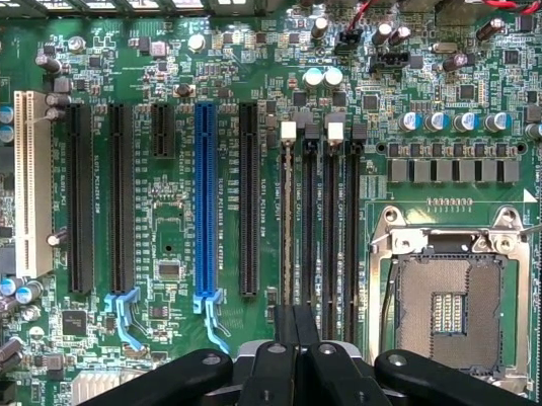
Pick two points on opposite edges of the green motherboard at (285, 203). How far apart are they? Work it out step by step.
Actual span: about 23.8 cm
Endpoints: (45, 207), (540, 200)
Span in the image = sqrt((540 - 45)^2 + (207 - 200)^2) = 495 px
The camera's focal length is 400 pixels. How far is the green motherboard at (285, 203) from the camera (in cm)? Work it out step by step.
Distance from the camera = focal length * actual span / span in the image = 400 * 23.8 / 495 = 19.2 cm
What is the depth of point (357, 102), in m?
0.191
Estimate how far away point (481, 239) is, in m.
0.189
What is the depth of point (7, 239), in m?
0.196
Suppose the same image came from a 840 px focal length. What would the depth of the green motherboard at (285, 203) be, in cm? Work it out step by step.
Distance from the camera = focal length * actual span / span in the image = 840 * 23.8 / 495 = 40.4 cm
